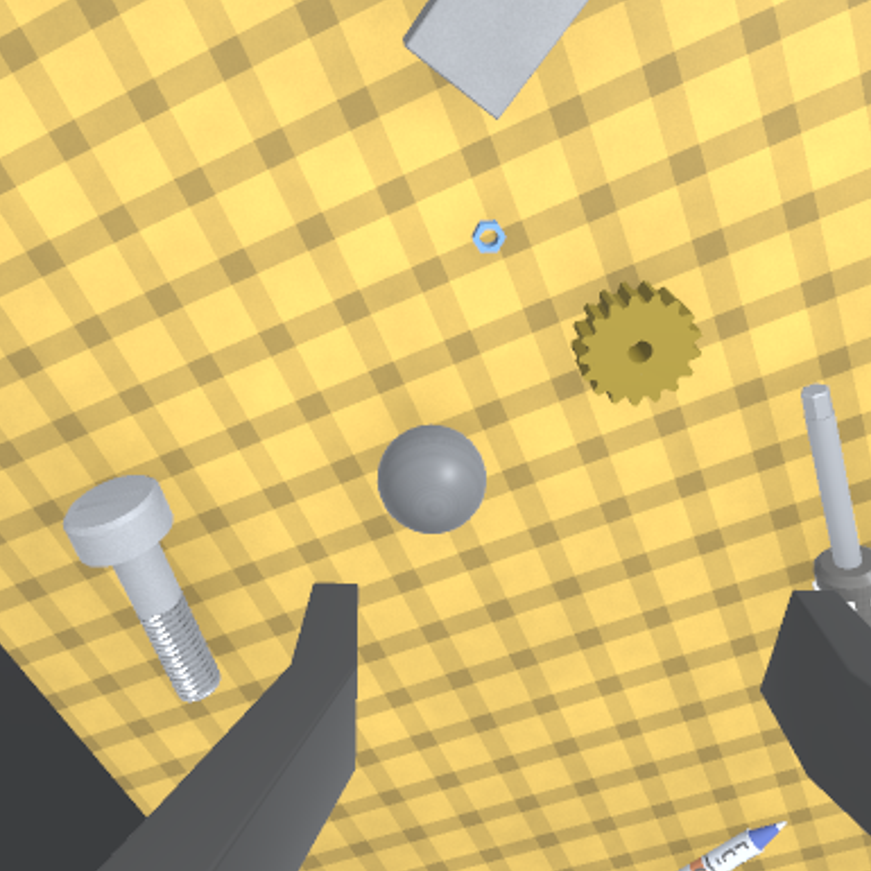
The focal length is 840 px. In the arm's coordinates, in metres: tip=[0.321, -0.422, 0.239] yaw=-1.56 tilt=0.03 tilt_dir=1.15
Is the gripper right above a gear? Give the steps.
Gear: at (645, 358)
Spot straight below the gripper: (462, 259)
Error right in the image ≈ 0.064 m
Error up in the image ≈ -0.030 m
Image right, in the arm's axes = (cos(yaw), sin(yaw)) = (cos(-1.56), sin(-1.56)) = (0.011, -1.000)
Image up, in the arm's axes = (-sin(yaw), cos(yaw)) = (1.000, 0.011)
Move = error right × image right + error up × image up = 0.064 × (0.011, -1.000) + (-0.030) × (1.000, 0.011) = (-0.029, -0.064) m
Goal = tip + move = (0.321, -0.422) + (-0.029, -0.064) = (0.292, -0.486) m
Length of the move = √((-0.029)² + (-0.064)²) = 0.070 m
Lined up (within 0.02 m)? 0.070 ≥ 0.02, so no
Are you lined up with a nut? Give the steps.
Nut: at (487, 245)
Spot straight below the gripper: (462, 259)
Error right in the image ≈ 0.007 m
Error up in the image ≈ 0.006 m
Image right, in the arm's axes = (cos(yaw), sin(yaw)) = (cos(-1.56), sin(-1.56)) = (0.011, -1.000)
Image up, in the arm's axes = (-sin(yaw), cos(yaw)) = (1.000, 0.011)
Move = error right × image right + error up × image up = 0.007 × (0.011, -1.000) + 0.006 × (1.000, 0.011) = (0.006, -0.007) m
Goal = tip + move = (0.321, -0.422) + (0.006, -0.007) = (0.327, -0.429) m
Length of the move = √(0.006² + (-0.007)²) = 0.009 m
Lined up (within 0.02 m)? 0.009 < 0.02, so yes
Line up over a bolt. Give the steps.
Bolt: at (127, 541)
Spot straight below the gripper: (462, 259)
Error right in the image ≈ -0.117 m
Error up in the image ≈ -0.097 m
Image right, in the arm's axes = (cos(yaw), sin(yaw)) = (cos(-1.56), sin(-1.56)) = (0.011, -1.000)
Image up, in the arm's axes = (-sin(yaw), cos(yaw)) = (1.000, 0.011)
Move = error right × image right + error up × image up = -0.117 × (0.011, -1.000) + (-0.097) × (1.000, 0.011) = (-0.098, 0.116) m
Goal = tip + move = (0.321, -0.422) + (-0.098, 0.116) = (0.223, -0.306) m
Length of the move = √((-0.098)² + 0.116²) = 0.152 m
Lined up before moving (within 0.02 m)? 0.152 ≥ 0.02, so no
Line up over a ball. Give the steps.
Ball: at (430, 478)
Spot straight below the gripper: (462, 259)
Error right in the image ≈ -0.010 m
Error up in the image ≈ -0.066 m
Image right, in the arm's axes = (cos(yaw), sin(yaw)) = (cos(-1.56), sin(-1.56)) = (0.011, -1.000)
Image up, in the arm's axes = (-sin(yaw), cos(yaw)) = (1.000, 0.011)
Move = error right × image right + error up × image up = -0.010 × (0.011, -1.000) + (-0.066) × (1.000, 0.011) = (-0.066, 0.009) m
Goal = tip + move = (0.321, -0.422) + (-0.066, 0.009) = (0.255, -0.413) m
Length of the move = √((-0.066)² + 0.009²) = 0.067 m
Lined up before moving (within 0.02 m)? 0.067 ≥ 0.02, so no
